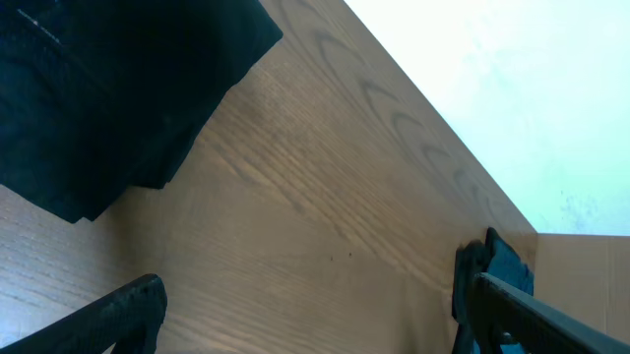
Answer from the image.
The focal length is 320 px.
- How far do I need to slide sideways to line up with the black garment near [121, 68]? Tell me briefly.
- I'd say 14.8 centimeters to the left.
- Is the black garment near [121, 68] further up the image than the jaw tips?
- Yes.
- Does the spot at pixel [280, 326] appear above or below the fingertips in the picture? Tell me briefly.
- The spot at pixel [280, 326] appears below the fingertips in the picture.
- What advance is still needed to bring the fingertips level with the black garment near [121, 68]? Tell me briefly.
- About 18.1 centimeters along the axis.
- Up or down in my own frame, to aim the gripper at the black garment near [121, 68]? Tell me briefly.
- Move the gripper up.
